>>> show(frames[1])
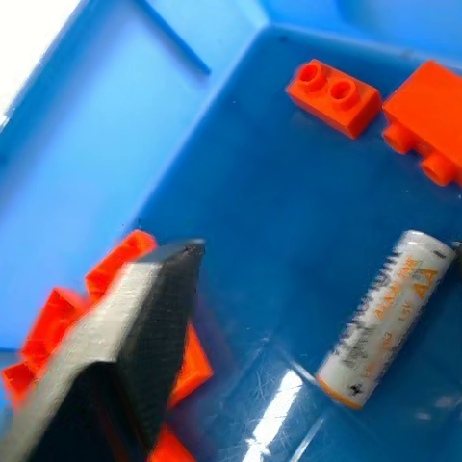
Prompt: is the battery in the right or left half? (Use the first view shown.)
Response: right

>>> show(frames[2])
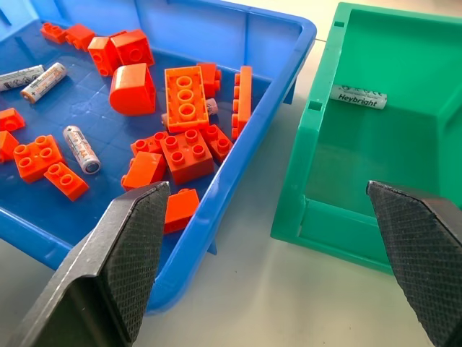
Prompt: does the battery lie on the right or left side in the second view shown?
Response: left

